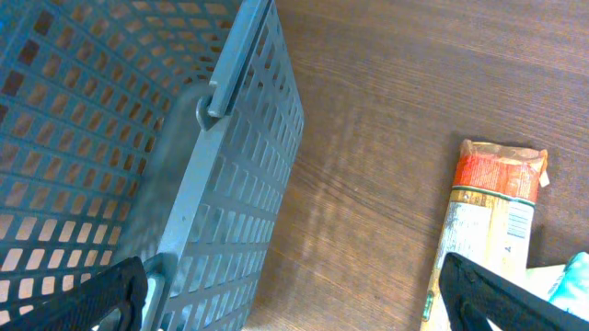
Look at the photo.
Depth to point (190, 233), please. Depth: 0.154 meters.
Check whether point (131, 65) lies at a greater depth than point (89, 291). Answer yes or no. yes
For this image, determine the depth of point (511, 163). About 0.348 meters.
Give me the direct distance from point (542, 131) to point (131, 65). Looks like 0.538 meters.
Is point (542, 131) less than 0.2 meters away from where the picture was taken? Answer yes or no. no
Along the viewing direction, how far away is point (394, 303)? Looks like 0.366 meters.
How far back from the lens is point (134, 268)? Maybe 0.088 meters.
